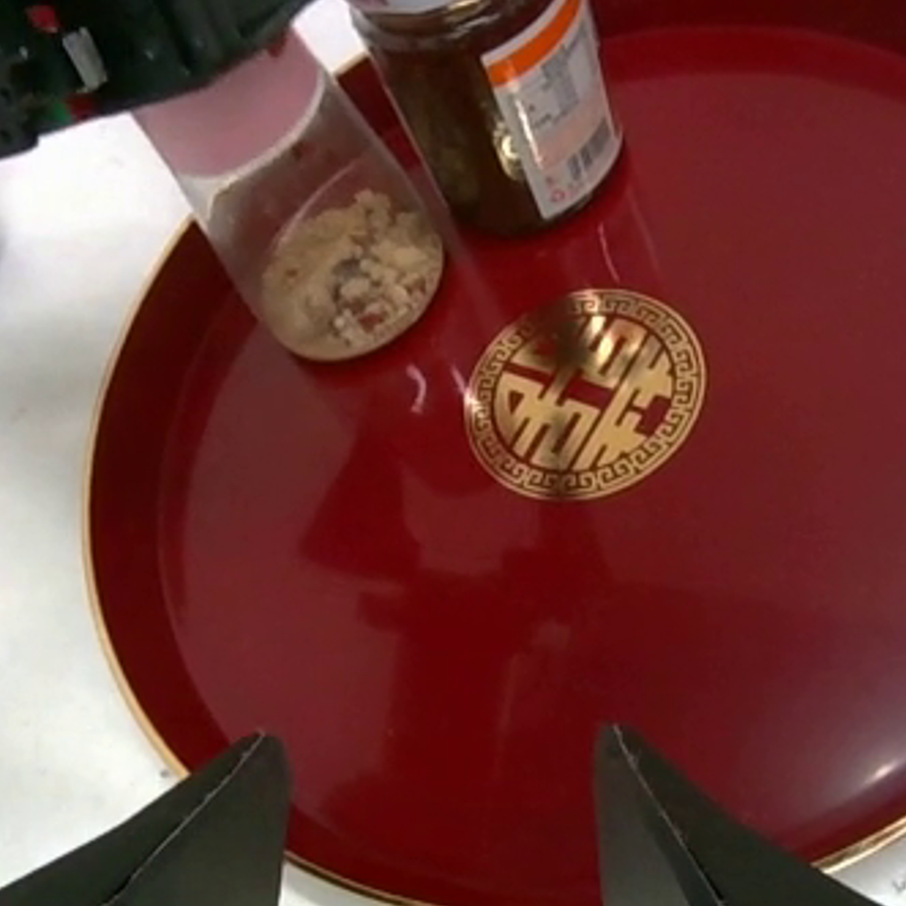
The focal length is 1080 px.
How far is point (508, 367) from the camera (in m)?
0.319
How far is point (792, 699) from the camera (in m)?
0.253
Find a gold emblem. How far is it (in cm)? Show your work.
Pixel: (588, 394)
Opposite edges: (475, 452), (697, 341)
Size in the image = √((697 − 475)² + (452 − 341)²) = 248 px
Real size ≈ 7.0 cm
Distance = focal length × real size / size in the image = 1080 × 7.0 / 248 = 30.5 cm
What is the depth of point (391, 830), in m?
0.275
